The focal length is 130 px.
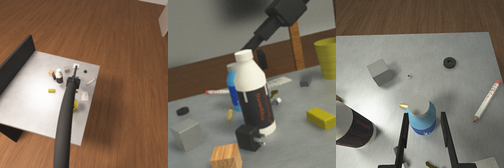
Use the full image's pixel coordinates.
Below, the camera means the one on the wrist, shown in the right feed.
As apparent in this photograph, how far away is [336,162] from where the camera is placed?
249mm

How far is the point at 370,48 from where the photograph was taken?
40.5 cm

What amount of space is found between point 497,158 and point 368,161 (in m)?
0.235

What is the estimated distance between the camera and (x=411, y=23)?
1.578 meters

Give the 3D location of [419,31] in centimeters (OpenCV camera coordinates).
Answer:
(-0.2, -59.9, 148.8)

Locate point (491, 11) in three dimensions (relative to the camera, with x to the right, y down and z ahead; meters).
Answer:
(0.861, -0.874, 1.555)

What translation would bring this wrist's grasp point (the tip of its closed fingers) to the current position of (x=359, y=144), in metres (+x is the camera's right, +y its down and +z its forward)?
(-0.113, 0.066, 0.071)

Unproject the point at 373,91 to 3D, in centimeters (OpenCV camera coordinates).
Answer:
(-11.6, 1.9, 32.3)

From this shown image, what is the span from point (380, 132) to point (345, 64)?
0.233 metres

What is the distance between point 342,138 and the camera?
185 mm

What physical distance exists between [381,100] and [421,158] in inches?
5.96

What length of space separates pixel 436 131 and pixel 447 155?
0.153 ft

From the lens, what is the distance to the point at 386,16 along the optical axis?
1.715 m

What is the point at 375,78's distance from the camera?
298 millimetres

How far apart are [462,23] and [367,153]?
1593 mm

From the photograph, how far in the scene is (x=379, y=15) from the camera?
1.738 metres

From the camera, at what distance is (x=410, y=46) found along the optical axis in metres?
0.393

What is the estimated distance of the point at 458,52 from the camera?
0.361 metres

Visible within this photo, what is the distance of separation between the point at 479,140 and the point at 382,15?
190.4 centimetres
